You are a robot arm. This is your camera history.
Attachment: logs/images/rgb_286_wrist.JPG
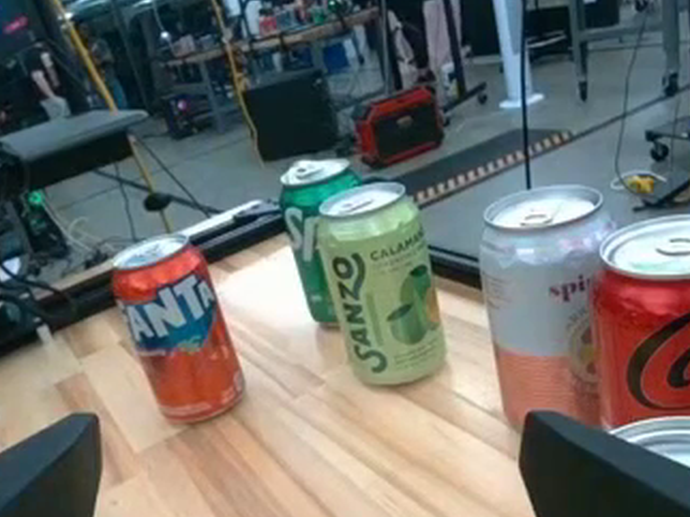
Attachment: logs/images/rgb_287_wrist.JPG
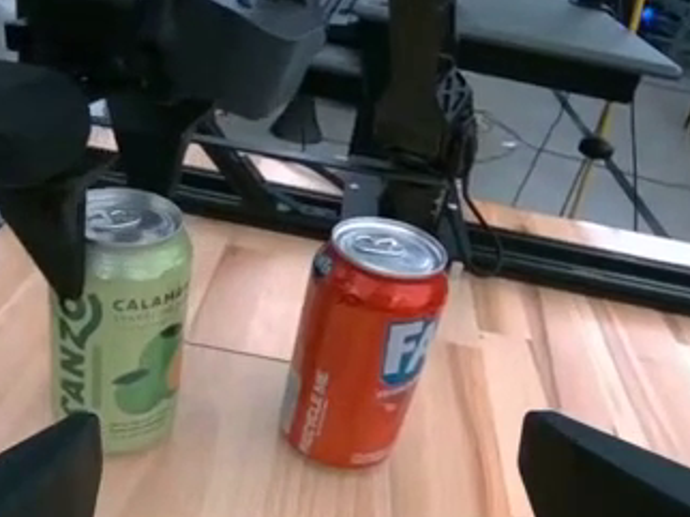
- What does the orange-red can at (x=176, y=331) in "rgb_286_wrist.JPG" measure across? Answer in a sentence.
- Width-wise, the orange-red can at (x=176, y=331) in "rgb_286_wrist.JPG" comes in at 61 millimetres.
